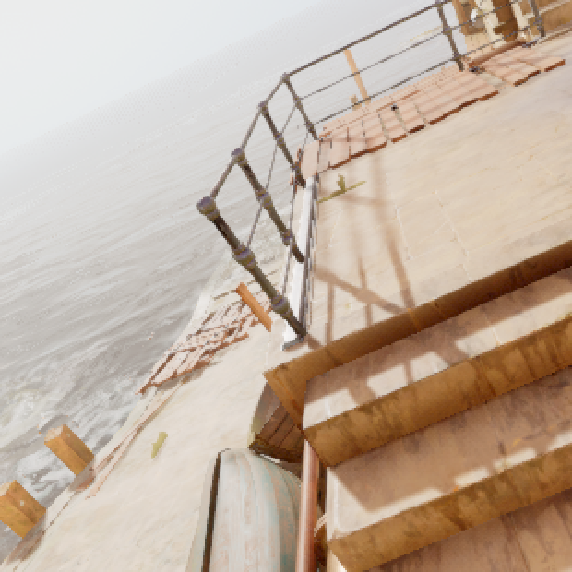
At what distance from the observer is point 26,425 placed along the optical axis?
23013 millimetres

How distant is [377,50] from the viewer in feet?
245

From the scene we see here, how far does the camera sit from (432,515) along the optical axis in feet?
8.95

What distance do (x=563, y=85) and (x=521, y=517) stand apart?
4.26 meters

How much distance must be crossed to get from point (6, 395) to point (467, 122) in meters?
26.1

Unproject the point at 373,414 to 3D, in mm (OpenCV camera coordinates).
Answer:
(474, 658, 3077)

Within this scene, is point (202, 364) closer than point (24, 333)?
Yes

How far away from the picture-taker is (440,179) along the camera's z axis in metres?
4.71

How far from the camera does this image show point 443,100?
6656mm

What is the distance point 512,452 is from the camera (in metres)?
2.63

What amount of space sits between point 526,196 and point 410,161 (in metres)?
1.95

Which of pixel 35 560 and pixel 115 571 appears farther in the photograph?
pixel 35 560

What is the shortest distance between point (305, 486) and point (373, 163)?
3.28 metres

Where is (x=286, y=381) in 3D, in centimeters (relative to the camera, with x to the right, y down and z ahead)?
(4, 54, 353)

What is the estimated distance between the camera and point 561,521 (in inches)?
98.7

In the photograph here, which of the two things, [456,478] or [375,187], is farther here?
[375,187]

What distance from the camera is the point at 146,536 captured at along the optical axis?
972 centimetres

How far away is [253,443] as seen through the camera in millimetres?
8209

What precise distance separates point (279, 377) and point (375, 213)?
1861 mm

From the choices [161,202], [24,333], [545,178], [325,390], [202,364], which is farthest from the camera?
[161,202]

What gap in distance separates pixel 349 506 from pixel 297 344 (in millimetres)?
1002

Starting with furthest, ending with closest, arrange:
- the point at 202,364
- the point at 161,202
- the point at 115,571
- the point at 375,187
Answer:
the point at 161,202
the point at 202,364
the point at 115,571
the point at 375,187

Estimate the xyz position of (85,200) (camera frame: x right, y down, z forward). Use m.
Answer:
(-22.52, -10.38, 74.94)
